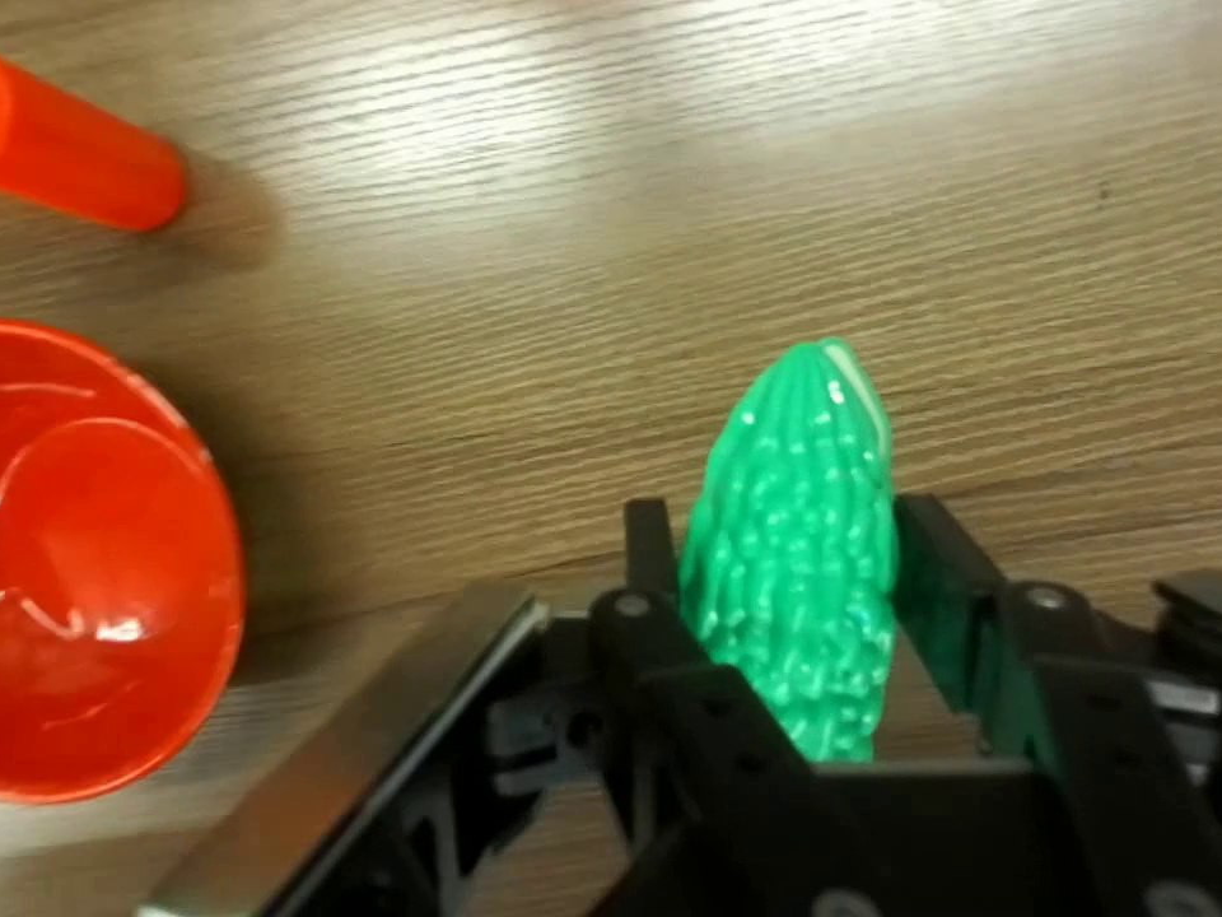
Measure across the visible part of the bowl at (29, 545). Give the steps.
Real span ≈ 15.7 cm
Edge pixels: (28, 324), (28, 801)
Apparent span = 801 − 324 = 477 px
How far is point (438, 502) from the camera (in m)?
0.331
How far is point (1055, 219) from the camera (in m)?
0.297
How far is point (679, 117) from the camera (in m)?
0.306
